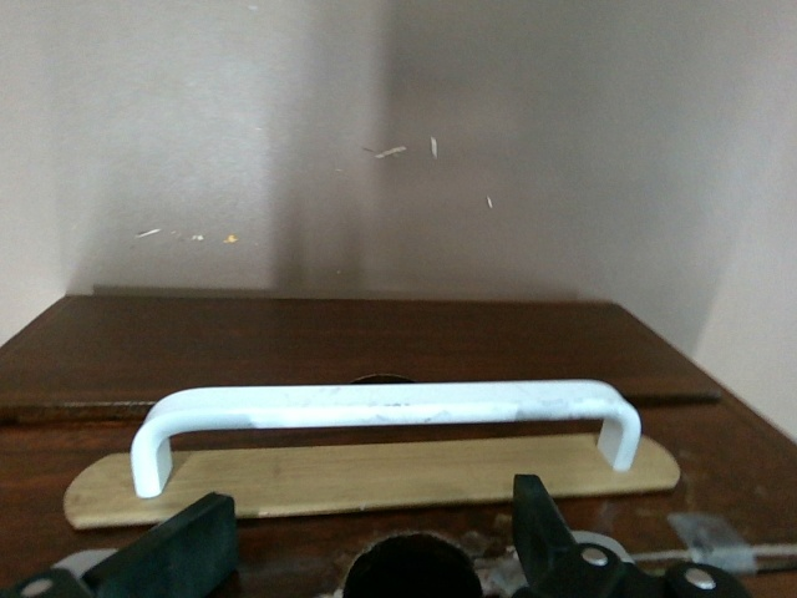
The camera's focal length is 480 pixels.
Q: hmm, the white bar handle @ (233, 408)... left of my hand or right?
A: Left.
